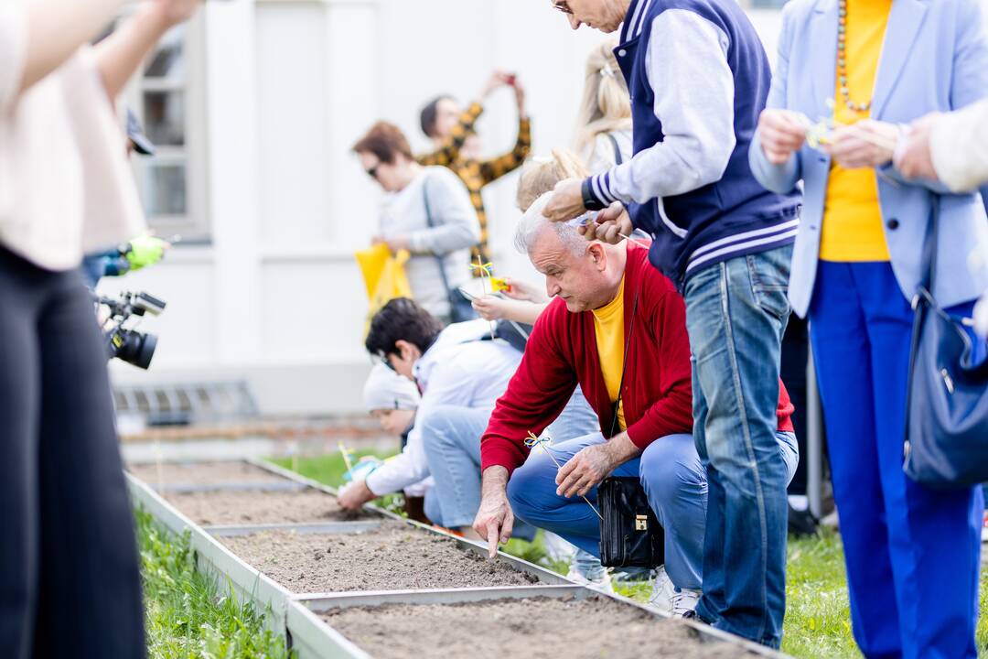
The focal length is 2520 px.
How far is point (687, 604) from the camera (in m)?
6.44
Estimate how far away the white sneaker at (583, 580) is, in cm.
771.6
